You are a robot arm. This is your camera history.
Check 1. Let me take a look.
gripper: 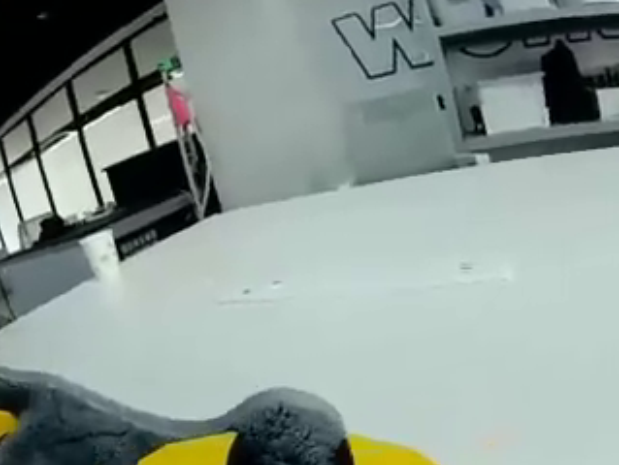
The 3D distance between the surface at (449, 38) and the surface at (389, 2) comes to 0.59 m.
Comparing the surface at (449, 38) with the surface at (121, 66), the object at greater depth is the surface at (121, 66).
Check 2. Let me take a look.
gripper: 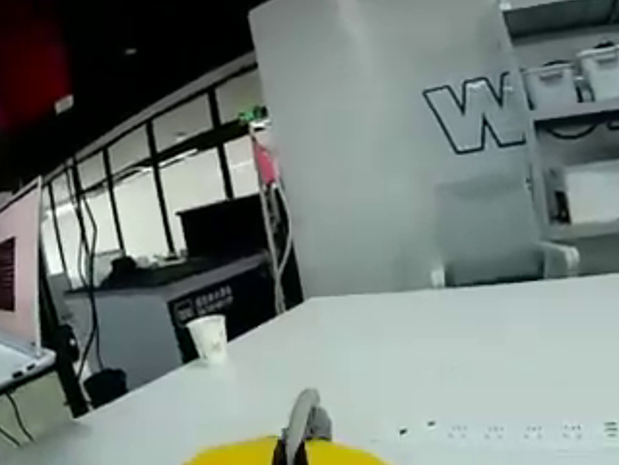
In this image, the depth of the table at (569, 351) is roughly 0.47 m.
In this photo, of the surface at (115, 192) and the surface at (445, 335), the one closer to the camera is the surface at (445, 335).
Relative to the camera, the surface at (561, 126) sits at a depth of 2.07 m.
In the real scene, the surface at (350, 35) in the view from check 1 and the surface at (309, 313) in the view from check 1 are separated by 2.36 m, point to point.
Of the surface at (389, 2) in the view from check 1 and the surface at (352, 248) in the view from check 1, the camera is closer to the surface at (352, 248) in the view from check 1.
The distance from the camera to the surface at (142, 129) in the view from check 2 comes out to 4.40 m.
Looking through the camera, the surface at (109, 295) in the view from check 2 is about 2.32 m away.
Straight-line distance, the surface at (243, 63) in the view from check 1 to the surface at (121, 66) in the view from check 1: 1.85 m.
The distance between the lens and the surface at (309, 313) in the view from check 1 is 0.36 m.
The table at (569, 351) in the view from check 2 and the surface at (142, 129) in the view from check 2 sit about 4.75 m from each other.
